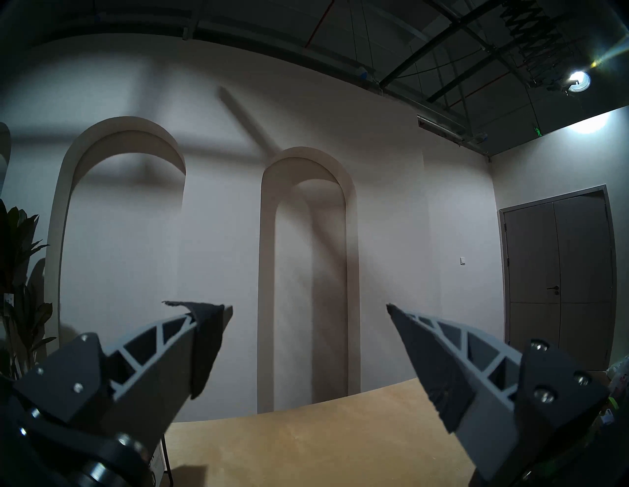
- From where the camera stands, is the table at 306,449 or the spot at 488,78 closer?
(A) the spot at 488,78
(B) the table at 306,449
- (B) the table at 306,449
- Hey, which is nearer the camera, the spot at 514,167 or the spot at 529,115?
(A) the spot at 529,115
(B) the spot at 514,167
- (B) the spot at 514,167
- i need the depth for the spot at 351,368
(A) 1.84m
(B) 3.75m
- (A) 1.84m
- Please identify which of the spot at 218,75 and the spot at 102,309 is nearest the camera.
(A) the spot at 102,309
(B) the spot at 218,75
- (A) the spot at 102,309
- If I drew a straight line from the table at 306,449 to the spot at 102,309, how long would it be?
(A) 0.38m
(B) 0.75m
(C) 1.51m
- (C) 1.51m
